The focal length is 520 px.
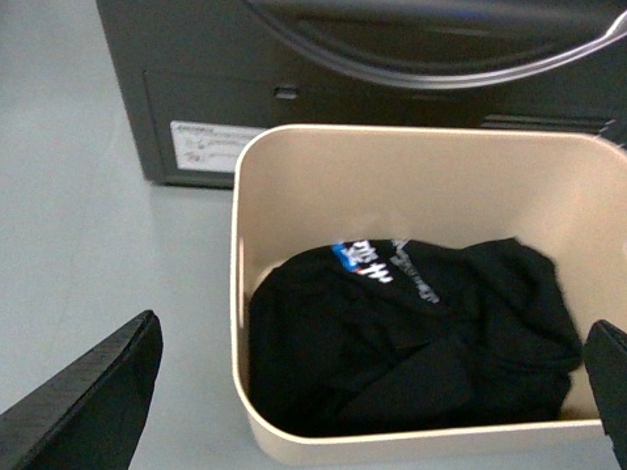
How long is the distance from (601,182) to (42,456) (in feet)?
1.678

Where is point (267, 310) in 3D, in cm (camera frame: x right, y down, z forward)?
(-4.4, 7.3, 50.1)

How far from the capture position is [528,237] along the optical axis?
1.847 feet

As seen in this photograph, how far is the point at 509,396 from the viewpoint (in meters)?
0.489

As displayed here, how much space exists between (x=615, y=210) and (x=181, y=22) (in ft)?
1.330

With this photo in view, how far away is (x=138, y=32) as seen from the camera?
1.375 feet

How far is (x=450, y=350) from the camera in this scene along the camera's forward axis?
19.08 inches

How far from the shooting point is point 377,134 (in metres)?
0.438

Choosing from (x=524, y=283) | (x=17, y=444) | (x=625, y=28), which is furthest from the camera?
(x=524, y=283)

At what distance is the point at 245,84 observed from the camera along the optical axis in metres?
0.466

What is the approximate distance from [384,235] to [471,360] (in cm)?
15.6

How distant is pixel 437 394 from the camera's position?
1.526 feet

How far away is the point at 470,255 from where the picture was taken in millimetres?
556

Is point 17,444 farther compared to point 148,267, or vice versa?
point 148,267

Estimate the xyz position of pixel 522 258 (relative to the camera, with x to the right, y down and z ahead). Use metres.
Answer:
(0.223, 0.025, 0.550)

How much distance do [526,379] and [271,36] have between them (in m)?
0.389

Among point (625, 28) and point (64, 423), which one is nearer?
point (64, 423)

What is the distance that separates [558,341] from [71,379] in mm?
521

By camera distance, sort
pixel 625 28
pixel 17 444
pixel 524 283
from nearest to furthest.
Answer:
pixel 17 444, pixel 625 28, pixel 524 283

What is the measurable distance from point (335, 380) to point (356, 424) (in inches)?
1.63

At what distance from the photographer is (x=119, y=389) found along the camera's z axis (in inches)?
3.27

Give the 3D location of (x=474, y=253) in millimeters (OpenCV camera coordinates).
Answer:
(173, 20, 557)

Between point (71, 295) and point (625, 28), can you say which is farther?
point (71, 295)
